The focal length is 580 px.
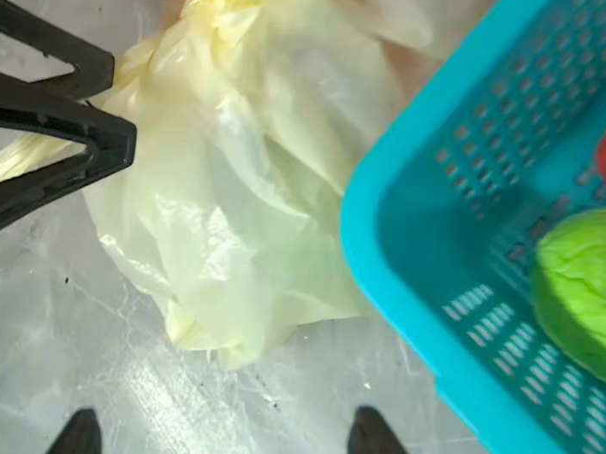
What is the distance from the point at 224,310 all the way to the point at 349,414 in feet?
0.321

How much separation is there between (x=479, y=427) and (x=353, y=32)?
13.5 centimetres

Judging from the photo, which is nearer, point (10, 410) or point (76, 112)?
point (76, 112)

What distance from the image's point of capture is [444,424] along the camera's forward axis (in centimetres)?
30.2

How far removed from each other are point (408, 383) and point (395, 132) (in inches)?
5.45

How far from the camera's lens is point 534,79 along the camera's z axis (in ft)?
0.787

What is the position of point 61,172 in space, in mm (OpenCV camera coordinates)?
(-82, -17, 186)

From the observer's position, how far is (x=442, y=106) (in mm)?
212

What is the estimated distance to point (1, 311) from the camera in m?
0.391

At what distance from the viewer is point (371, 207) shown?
21.5 cm

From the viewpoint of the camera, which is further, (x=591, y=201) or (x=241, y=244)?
(x=591, y=201)

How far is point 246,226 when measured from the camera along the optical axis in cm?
23.4

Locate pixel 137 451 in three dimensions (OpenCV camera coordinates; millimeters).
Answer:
(-97, 117, 346)

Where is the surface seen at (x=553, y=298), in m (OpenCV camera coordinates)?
(0.095, 0.023, 0.247)

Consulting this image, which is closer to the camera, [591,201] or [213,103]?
[213,103]

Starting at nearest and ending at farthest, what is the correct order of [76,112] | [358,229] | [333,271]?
1. [76,112]
2. [358,229]
3. [333,271]

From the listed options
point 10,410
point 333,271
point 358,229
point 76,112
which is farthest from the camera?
point 10,410

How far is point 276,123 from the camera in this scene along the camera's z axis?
0.728ft

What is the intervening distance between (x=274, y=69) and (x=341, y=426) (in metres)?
0.178

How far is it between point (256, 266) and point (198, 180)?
0.134 ft

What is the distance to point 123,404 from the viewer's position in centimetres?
35.3

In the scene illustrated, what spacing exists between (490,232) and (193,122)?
158 millimetres

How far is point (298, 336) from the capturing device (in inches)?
12.90
